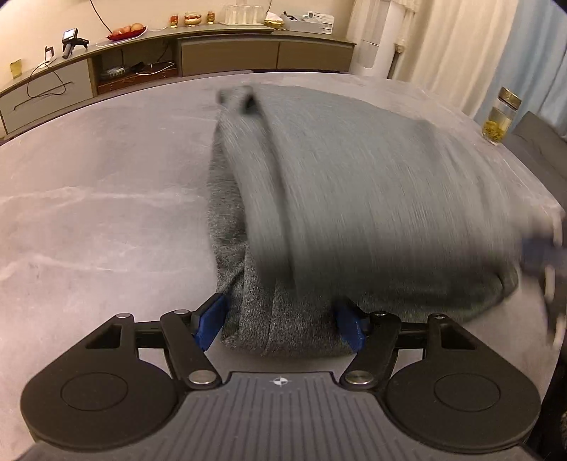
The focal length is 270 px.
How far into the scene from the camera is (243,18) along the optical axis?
1.206 meters

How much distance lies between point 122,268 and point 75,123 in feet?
0.840

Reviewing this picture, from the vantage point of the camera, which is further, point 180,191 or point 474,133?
point 474,133

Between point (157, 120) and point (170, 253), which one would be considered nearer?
point (170, 253)

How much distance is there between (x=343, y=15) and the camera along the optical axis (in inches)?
58.91

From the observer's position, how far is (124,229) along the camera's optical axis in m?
0.166

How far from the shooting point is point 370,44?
147.1 cm

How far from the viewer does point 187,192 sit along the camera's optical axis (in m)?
0.200

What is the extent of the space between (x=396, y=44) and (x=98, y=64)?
6.601 ft

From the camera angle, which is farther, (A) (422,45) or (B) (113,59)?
(A) (422,45)

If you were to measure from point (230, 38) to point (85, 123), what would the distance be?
1311 millimetres

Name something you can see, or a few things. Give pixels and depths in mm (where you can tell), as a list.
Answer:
- grey knit garment [354, 199]
- glass jar [500, 117]
- grey table [106, 213]: 170 mm
- long sideboard [177, 53]: 1078 mm

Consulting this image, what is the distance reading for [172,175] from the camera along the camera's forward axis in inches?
8.20

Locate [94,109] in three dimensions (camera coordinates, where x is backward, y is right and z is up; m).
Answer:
(-0.266, -0.261, 0.182)

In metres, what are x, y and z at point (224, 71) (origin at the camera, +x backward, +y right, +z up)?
(-1.267, -0.331, 0.961)

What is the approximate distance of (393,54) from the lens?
1.561 meters

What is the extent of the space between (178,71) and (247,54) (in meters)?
0.407

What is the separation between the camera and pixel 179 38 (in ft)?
3.350
